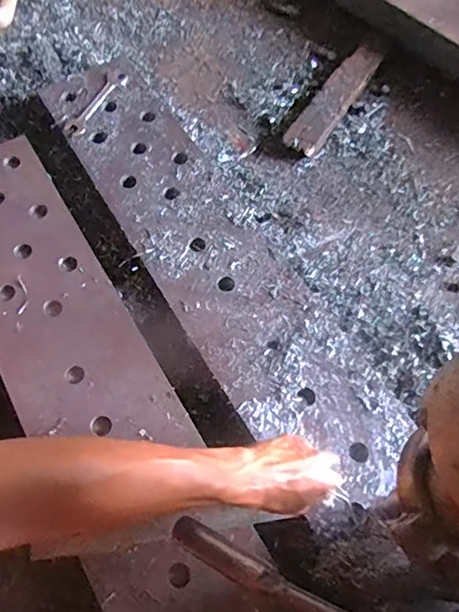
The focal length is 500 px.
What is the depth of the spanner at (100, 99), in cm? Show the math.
Endpoints: (122, 73), (67, 135)
Physical size ≈ 14.6 cm
Apparent size = √((122 − 67)² + (135 − 73)²) = 83 px
Depth = focal length × physical size ÷ apparent size = 500 × 14.6 ÷ 83 = 88.0 cm
